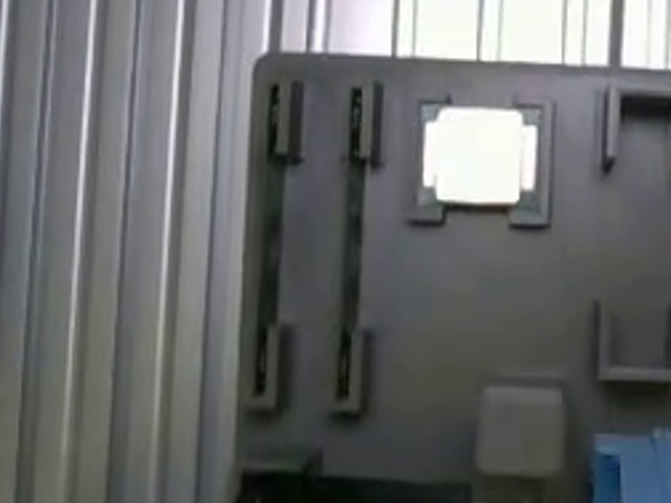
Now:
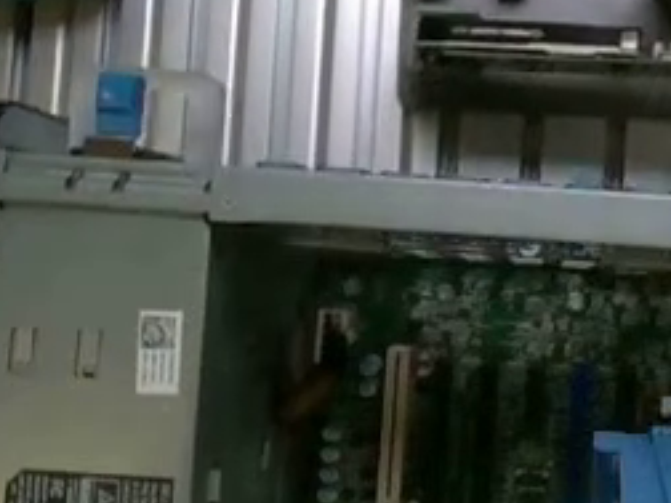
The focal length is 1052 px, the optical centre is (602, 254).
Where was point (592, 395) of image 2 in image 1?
out of view
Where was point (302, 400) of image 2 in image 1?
out of view
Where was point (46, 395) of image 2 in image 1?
out of view
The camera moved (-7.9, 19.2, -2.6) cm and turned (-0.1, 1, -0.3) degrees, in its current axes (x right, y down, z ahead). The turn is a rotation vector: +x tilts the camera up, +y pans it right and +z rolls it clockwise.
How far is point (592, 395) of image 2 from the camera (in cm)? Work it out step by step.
Same point in image 1: out of view, so can't triangulate
Depth ≈ 47.4 cm
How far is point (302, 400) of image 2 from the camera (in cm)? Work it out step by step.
Same point in image 1: out of view, so can't triangulate
Depth ≈ 40.3 cm
